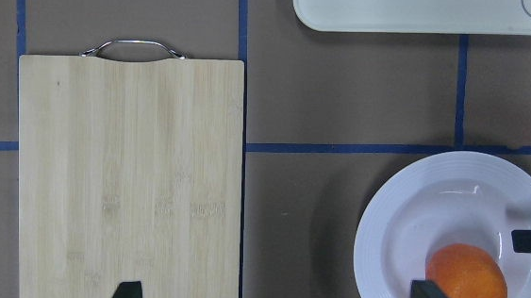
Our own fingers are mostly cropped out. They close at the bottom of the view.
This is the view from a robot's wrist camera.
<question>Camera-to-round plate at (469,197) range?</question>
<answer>47.4cm</answer>
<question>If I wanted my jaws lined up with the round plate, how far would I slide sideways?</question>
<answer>Right by 23.9cm</answer>
